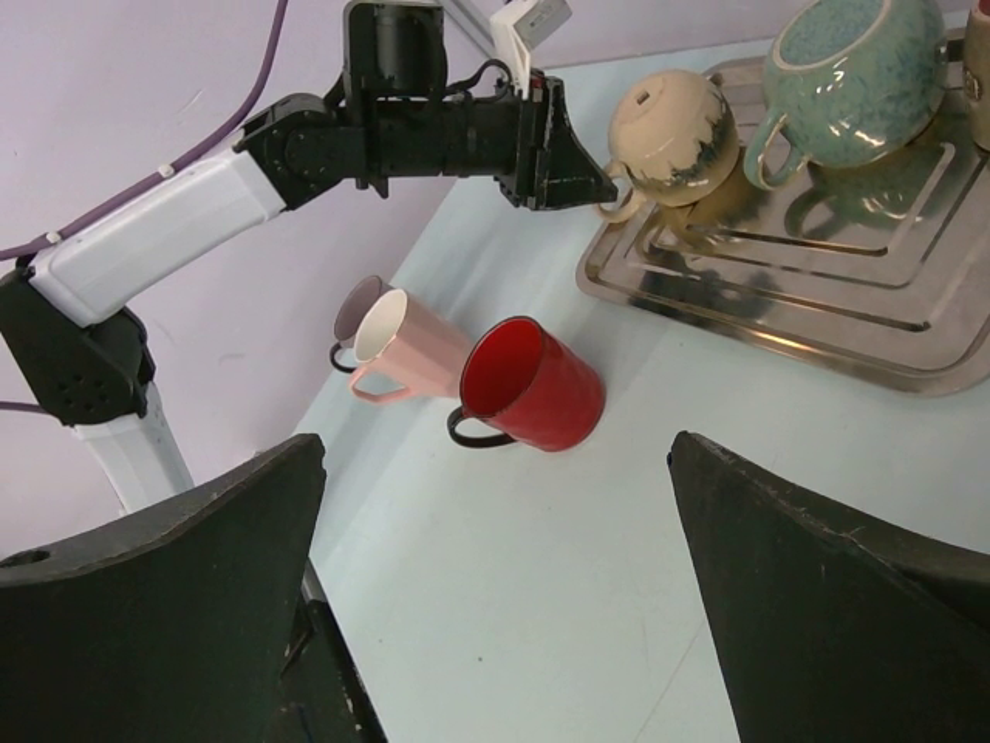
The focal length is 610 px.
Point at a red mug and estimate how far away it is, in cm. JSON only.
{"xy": [500, 383], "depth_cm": 51.6}
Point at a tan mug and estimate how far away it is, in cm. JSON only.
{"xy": [672, 130], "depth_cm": 47.5}
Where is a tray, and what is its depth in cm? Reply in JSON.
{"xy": [851, 271], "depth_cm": 39.5}
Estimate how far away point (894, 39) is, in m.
0.356
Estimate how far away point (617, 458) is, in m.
0.462
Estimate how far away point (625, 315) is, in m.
0.526
